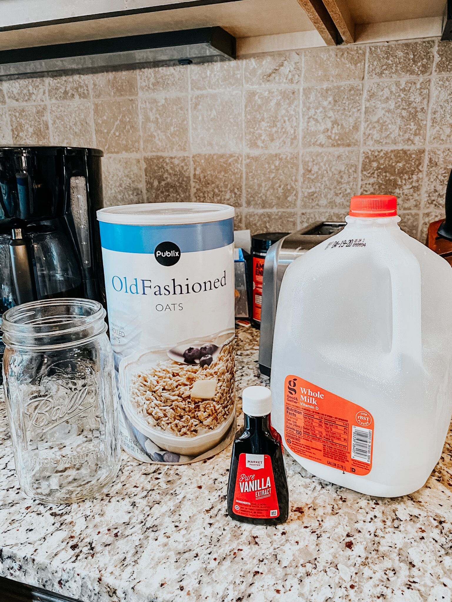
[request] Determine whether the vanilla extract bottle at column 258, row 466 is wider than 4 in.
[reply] no
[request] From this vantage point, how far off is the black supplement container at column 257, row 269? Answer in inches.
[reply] approximately 39.4 in
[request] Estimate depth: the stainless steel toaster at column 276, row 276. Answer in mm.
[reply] approximately 782 mm
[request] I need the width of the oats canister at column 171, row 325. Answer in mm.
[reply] approximately 113 mm
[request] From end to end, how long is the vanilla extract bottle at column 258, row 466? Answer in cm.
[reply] approximately 11.5 cm
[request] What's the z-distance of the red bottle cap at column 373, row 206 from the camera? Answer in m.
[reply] approximately 0.592 m
